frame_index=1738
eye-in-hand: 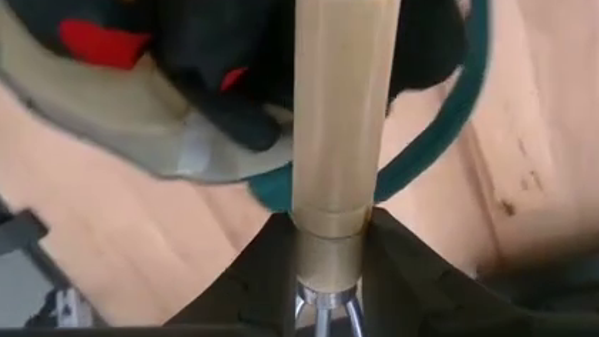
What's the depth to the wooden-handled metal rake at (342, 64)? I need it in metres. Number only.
0.077
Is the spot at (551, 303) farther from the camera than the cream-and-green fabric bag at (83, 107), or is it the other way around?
spot at (551, 303)
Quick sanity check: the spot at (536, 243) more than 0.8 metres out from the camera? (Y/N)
N
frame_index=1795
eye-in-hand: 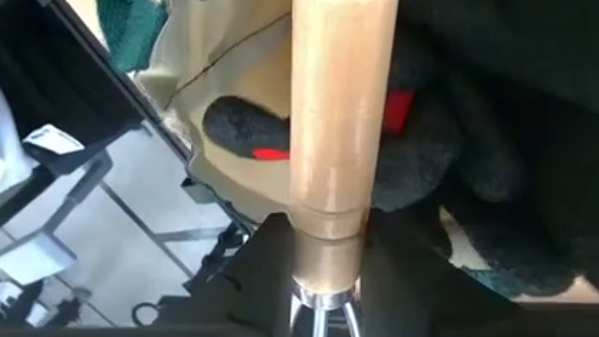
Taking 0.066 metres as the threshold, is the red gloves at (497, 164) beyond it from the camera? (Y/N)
Y
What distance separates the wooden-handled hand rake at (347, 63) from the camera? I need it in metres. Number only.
0.077
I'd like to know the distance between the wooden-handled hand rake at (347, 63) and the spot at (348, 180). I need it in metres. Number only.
0.024
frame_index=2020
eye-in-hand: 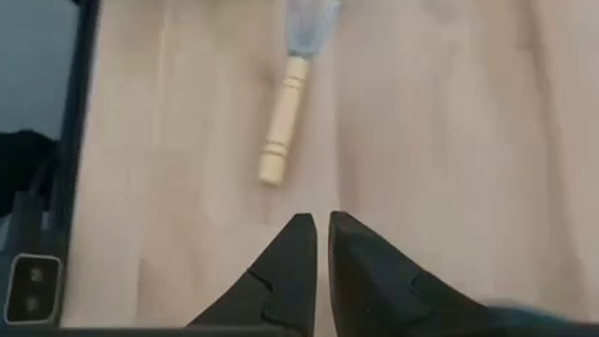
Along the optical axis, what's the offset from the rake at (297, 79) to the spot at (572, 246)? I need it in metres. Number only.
-0.043
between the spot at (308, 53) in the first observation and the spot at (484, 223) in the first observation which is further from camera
spot at (484, 223) in the first observation
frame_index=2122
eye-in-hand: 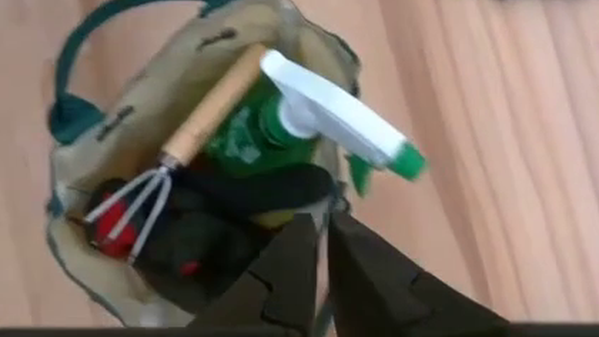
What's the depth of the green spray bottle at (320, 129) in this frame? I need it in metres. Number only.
0.243
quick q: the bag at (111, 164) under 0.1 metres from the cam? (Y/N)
N
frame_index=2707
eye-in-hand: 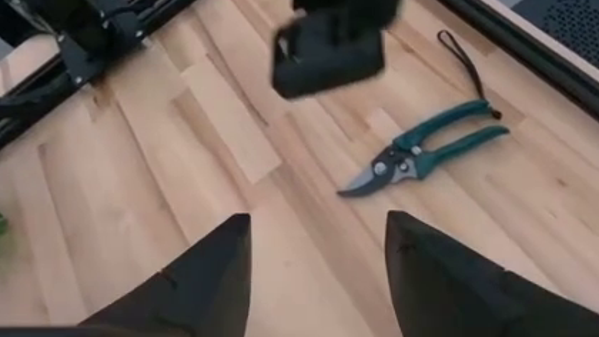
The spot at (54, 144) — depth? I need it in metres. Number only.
0.624
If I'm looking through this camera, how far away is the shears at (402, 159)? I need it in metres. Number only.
0.457
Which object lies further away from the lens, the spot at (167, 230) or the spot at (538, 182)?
spot at (167, 230)
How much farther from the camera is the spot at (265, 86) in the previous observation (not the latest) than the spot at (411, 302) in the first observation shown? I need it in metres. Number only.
0.219
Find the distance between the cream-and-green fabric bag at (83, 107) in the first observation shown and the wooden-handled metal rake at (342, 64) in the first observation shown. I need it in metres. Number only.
0.105
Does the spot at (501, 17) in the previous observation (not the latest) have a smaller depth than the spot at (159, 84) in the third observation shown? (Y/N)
N
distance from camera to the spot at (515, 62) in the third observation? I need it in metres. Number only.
0.312
